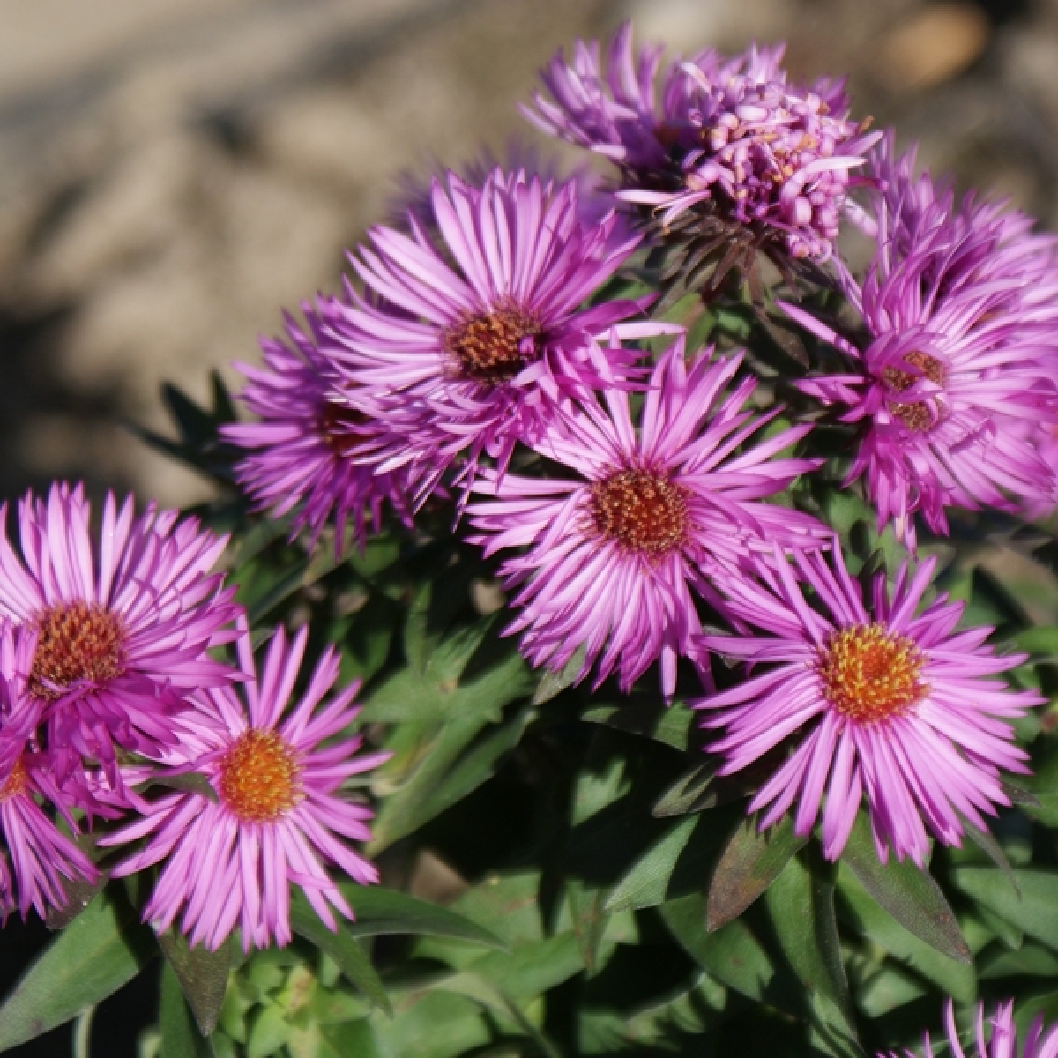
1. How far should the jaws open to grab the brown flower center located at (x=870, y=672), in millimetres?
12 mm
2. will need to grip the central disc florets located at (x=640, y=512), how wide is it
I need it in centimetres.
1.1 cm
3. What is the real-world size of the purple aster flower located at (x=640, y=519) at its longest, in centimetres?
3.9 cm
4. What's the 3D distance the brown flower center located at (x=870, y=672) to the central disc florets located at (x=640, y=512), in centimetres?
3.0 cm
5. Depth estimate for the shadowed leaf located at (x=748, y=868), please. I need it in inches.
9.3 in
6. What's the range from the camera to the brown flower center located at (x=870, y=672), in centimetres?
23.1 cm
